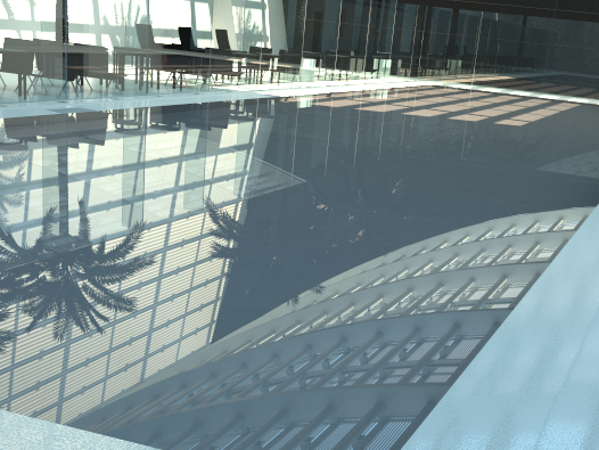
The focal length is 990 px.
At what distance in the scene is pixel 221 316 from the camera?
626 cm

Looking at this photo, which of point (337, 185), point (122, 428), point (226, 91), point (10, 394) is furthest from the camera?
point (226, 91)

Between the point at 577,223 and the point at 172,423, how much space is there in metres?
7.51

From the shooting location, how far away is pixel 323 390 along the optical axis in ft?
16.7

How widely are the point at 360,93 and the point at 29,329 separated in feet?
79.3

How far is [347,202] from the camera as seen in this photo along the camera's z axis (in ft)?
36.0

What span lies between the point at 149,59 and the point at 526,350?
53.4 ft

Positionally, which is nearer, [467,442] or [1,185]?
[467,442]

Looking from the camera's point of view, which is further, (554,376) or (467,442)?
(554,376)

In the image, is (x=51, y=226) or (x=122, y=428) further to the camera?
(x=51, y=226)

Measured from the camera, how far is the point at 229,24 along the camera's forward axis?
962 inches

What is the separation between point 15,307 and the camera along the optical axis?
6.06 meters

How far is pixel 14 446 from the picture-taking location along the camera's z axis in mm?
4054

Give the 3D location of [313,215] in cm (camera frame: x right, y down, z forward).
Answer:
(14, -8, 998)

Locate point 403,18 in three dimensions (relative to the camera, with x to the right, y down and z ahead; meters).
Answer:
(3.73, -7.16, 37.55)

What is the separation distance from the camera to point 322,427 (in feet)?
15.0

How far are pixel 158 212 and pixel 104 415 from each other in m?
5.01

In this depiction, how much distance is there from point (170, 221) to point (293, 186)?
2889 millimetres

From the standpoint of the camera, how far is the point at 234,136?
16038 mm

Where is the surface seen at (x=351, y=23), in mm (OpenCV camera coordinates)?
(1609, -6034, 32372)

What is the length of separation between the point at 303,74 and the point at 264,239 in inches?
827

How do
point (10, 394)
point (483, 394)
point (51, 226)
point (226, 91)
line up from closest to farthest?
point (10, 394), point (483, 394), point (51, 226), point (226, 91)

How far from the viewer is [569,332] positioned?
6543 millimetres
